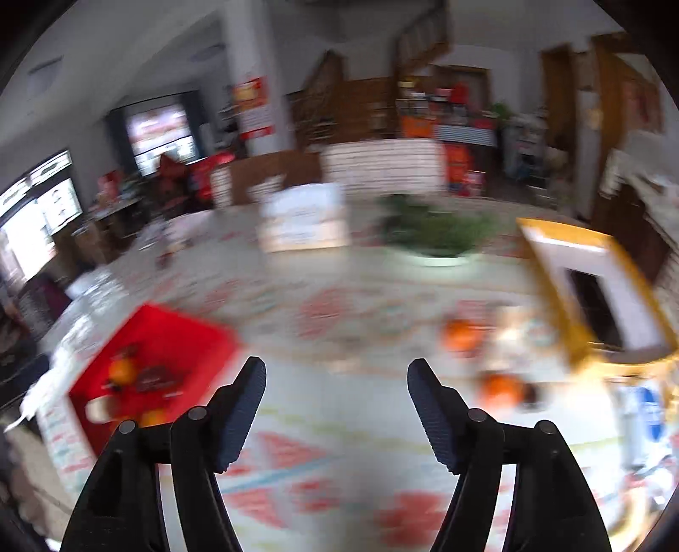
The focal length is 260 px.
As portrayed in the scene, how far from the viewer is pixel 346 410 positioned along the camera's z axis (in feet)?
0.716

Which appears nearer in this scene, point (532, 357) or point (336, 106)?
point (532, 357)

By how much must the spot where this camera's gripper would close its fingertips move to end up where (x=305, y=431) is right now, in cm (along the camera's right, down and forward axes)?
(-2.8, 8.6, 7.8)

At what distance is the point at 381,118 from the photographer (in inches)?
109.36

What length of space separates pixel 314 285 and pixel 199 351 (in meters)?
0.184

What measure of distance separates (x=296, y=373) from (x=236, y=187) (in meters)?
0.949

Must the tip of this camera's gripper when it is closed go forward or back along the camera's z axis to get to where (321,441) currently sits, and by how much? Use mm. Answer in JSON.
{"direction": "forward", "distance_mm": 68}

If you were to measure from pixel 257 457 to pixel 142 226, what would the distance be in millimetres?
4166

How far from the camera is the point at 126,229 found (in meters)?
3.048

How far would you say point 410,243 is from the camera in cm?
37.8

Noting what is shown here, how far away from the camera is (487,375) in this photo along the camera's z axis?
0.705ft

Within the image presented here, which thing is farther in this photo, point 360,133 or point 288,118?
point 360,133

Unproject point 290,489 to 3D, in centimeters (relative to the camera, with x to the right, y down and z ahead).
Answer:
(-3.6, 15.8, 16.4)

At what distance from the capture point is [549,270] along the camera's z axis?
0.254 m

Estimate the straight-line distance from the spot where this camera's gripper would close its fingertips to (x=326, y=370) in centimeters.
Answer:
13.5

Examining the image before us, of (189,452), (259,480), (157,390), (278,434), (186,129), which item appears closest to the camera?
(189,452)

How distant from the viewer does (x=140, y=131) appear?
145.33 inches

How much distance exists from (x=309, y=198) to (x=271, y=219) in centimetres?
7.9

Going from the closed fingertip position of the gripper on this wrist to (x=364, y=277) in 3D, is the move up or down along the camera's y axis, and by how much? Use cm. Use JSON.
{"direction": "up", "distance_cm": 5.8}

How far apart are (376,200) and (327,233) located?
24.7 centimetres

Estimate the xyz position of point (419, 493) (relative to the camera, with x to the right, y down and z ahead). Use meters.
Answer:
(0.063, 0.152, 0.147)

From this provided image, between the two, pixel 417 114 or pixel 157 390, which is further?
pixel 417 114

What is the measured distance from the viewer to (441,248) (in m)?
0.349

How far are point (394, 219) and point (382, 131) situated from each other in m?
3.187

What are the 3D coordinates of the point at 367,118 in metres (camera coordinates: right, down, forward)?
(0.445, -2.454, 3.053)

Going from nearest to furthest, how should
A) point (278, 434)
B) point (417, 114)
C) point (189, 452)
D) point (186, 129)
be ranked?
point (189, 452), point (278, 434), point (417, 114), point (186, 129)

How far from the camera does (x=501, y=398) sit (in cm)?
17.5
